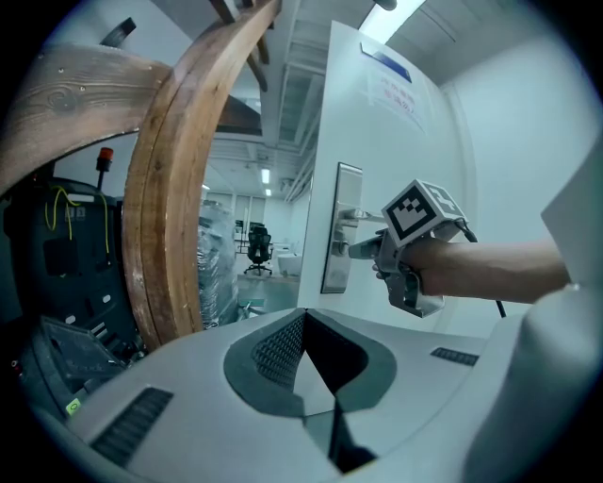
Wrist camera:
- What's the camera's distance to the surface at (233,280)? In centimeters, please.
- approx. 106.7 cm
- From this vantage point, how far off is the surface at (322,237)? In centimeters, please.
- approx. 32.5 cm
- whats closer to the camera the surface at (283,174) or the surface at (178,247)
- the surface at (178,247)
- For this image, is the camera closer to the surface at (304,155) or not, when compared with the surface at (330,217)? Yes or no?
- no
